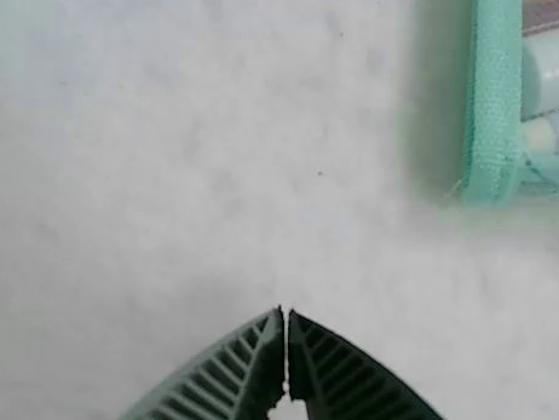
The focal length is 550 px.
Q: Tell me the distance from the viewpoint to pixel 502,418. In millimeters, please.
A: roughly 144 millimeters
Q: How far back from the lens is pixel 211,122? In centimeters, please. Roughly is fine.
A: roughly 17 centimeters
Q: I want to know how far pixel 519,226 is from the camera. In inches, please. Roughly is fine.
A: roughly 6 inches
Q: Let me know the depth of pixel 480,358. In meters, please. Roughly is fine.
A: roughly 0.15 meters
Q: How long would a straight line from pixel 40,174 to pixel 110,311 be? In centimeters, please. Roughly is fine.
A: roughly 5 centimeters
